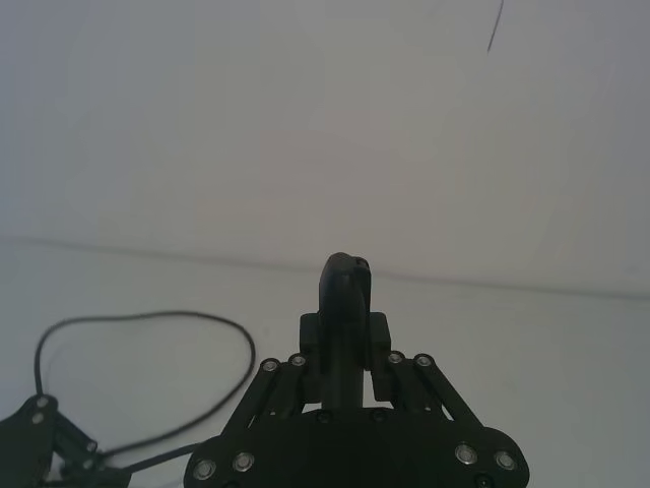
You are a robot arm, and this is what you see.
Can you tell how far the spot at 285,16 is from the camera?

Estimated at 0.494 meters.

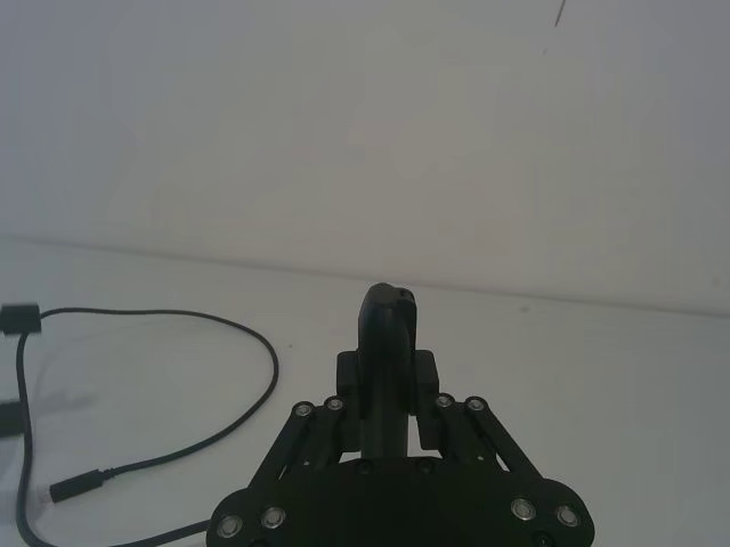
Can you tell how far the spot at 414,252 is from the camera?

Estimated at 0.620 meters.

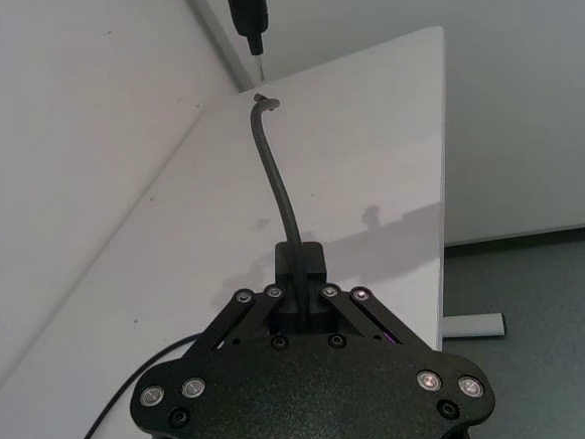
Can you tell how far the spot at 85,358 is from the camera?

Estimated at 0.460 meters.

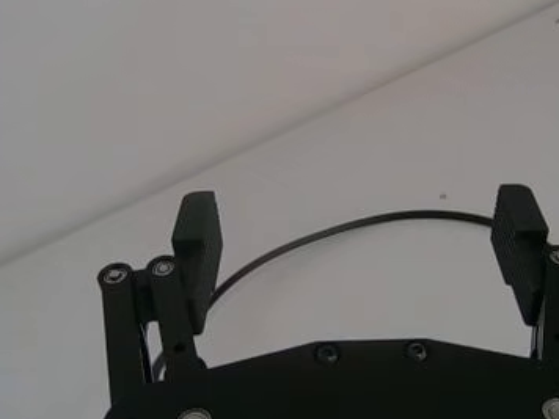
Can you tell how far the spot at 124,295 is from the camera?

Estimated at 0.156 meters.

